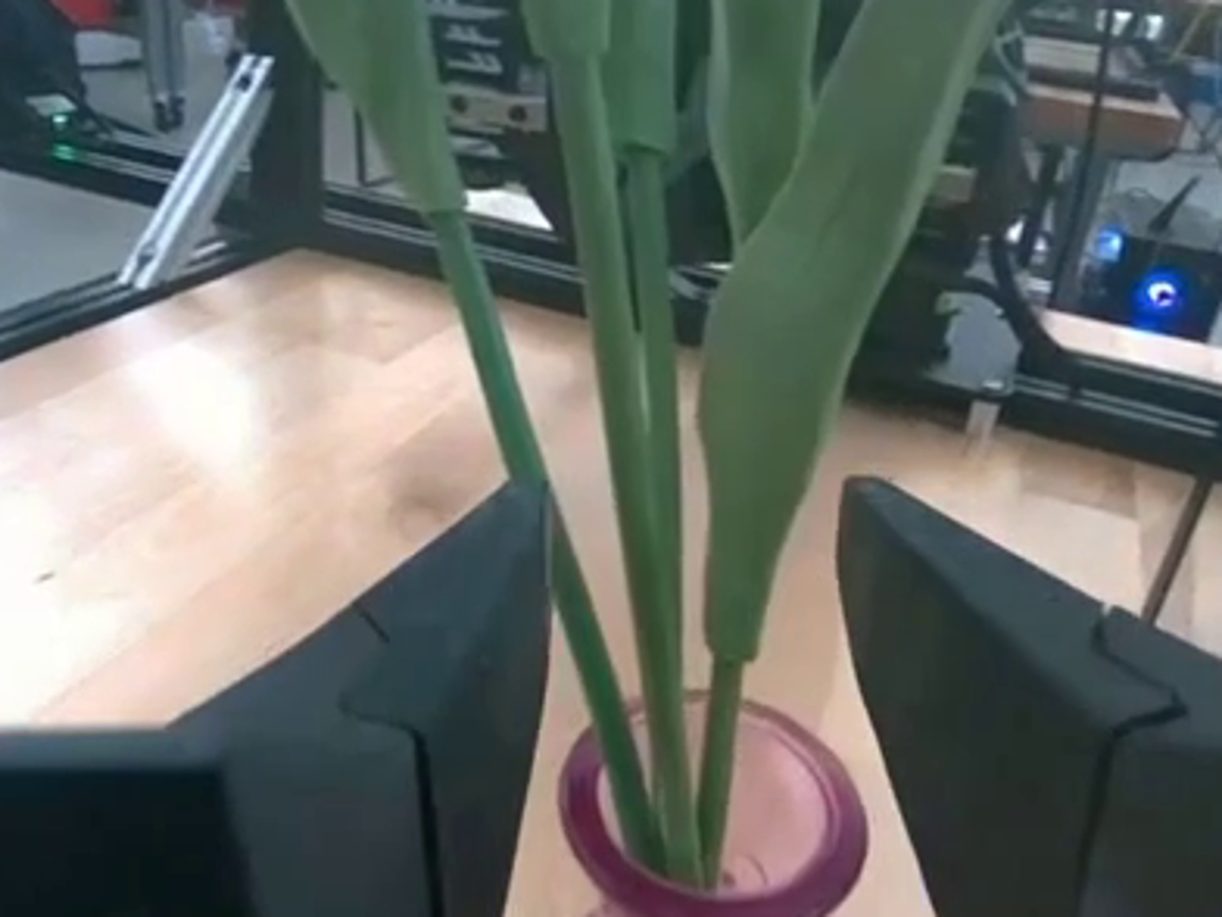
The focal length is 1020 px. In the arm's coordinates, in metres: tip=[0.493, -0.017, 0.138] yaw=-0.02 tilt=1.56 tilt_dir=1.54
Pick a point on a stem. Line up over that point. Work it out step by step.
Stem: at (637, 824)
Where the gripper would land: (644, 873)
Error right in the picture ≈ -0.001 m
Error up in the picture ≈ 0.006 m
Picture right, in the arm's axes = (cos(yaw), sin(yaw)) = (cos(-0.02), sin(-0.02)) = (1.000, -0.020)
Picture up, in the arm's axes = (-sin(yaw), cos(yaw)) = (0.020, 1.000)
Move = error right * picture right + error up * picture up = -0.001 * (1.000, -0.020) + 0.006 * (0.020, 1.000) = (-0.001, 0.006) m
New position = tip + move = (0.493, -0.017) + (-0.001, 0.006) = (0.492, -0.011) m
Length of the move = sqrt((-0.001)^2 + 0.006^2) = 0.006 m
Lined up before the move (within 0.02 m)? 0.006 < 0.02, so yes
